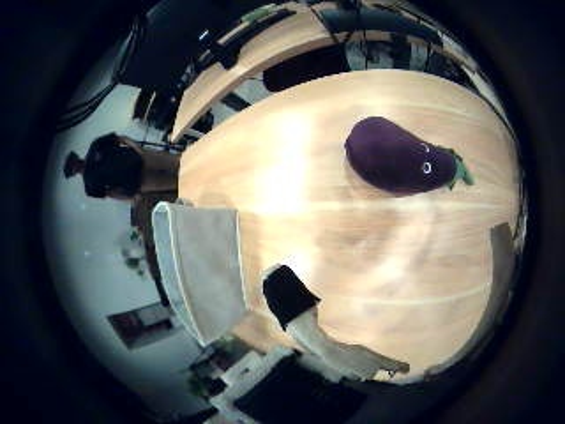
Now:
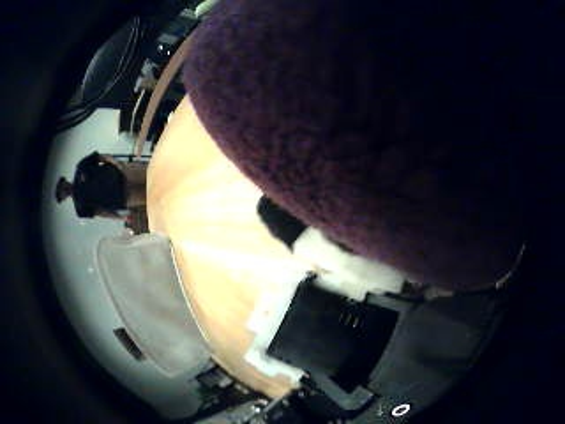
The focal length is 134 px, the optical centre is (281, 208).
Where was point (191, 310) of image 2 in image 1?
[241, 268]
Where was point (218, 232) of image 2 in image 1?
[308, 193]
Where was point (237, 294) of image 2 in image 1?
[315, 227]
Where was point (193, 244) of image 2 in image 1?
[276, 205]
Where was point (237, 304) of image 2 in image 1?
[312, 235]
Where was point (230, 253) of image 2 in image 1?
[316, 203]
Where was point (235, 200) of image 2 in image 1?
[324, 178]
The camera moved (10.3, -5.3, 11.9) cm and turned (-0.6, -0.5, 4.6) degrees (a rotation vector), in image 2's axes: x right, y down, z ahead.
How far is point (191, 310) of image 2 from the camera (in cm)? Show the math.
Match in image 1: (241, 268)
Lens distortion: too large to triangulate
Depth ≈ 20.3 cm
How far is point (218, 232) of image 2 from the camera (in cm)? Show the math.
Match in image 1: (308, 193)
Lens distortion: small
Corrected for the turn = (308, 193) rotated by (0.6, 0.5, -4.6) degrees = (308, 189)
Parallax in x = 308 - 218 = 90 px
Pixels from centre = 308 - 281 = 27 px
Depth = (focal length * move right - pixels from centre * move ahead) / parallax = (134 * 10.3 - 27 * 11.9) / 90 = (1380.2 - 321.3) / 90 = 1058.9 / 90 = 11.8 cm
